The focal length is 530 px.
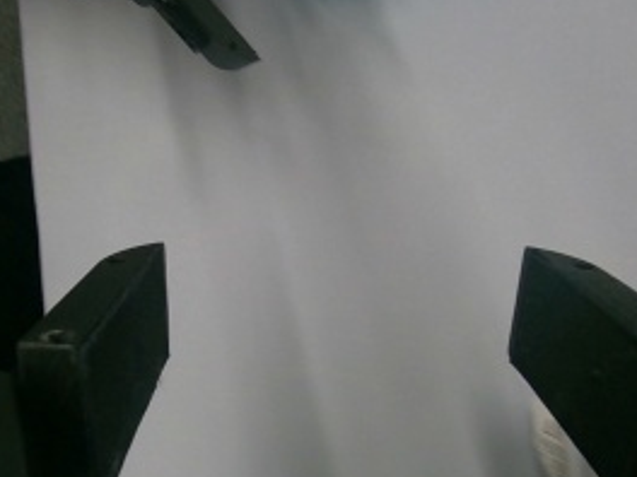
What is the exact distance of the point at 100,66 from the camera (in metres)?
0.270

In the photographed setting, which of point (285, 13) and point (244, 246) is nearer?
point (244, 246)

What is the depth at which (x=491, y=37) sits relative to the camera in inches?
11.64

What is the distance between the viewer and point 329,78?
277 mm

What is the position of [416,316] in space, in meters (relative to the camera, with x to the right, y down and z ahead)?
(0.042, 0.034, 0.229)

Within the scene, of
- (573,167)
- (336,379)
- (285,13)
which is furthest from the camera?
(285,13)

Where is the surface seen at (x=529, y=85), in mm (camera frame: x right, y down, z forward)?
(112, -81, 284)

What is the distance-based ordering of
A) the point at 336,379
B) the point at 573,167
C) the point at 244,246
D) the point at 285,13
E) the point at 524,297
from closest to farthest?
1. the point at 524,297
2. the point at 336,379
3. the point at 244,246
4. the point at 573,167
5. the point at 285,13

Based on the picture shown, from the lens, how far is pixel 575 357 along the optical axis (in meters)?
0.081

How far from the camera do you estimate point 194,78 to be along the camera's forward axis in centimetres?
27.1

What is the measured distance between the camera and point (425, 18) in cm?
29.8

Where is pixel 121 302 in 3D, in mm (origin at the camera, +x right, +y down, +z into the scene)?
(-29, 9, 75)

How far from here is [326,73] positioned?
0.912 feet

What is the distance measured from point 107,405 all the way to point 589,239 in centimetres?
23.8

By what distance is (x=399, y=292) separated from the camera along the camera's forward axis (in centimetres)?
23.2

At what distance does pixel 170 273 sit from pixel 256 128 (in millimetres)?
85

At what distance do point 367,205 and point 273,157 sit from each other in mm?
52

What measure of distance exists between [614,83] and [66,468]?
12.37 inches

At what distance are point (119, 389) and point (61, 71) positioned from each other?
0.811 ft

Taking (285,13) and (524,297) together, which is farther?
(285,13)

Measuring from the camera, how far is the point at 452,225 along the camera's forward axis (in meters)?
0.248

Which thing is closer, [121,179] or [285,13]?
[121,179]

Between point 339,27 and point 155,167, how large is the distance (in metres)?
0.129
